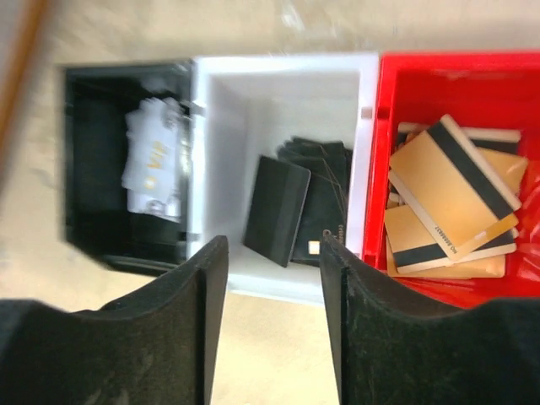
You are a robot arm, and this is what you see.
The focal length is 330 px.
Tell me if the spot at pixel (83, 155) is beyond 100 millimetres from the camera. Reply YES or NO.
YES.
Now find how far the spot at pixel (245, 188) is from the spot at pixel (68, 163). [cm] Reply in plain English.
The spot at pixel (68, 163) and the spot at pixel (245, 188) sit about 14.5 centimetres from each other.
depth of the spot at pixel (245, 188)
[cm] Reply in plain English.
Measured from the camera, the spot at pixel (245, 188) is 30.0 centimetres away.
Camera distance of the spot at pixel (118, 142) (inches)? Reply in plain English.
The z-distance from the camera to the spot at pixel (118, 142) is 12.2 inches.
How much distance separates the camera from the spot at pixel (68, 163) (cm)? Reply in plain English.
The estimated depth of the spot at pixel (68, 163) from the camera is 26.4 centimetres.
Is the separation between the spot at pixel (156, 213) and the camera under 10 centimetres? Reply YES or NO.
NO.
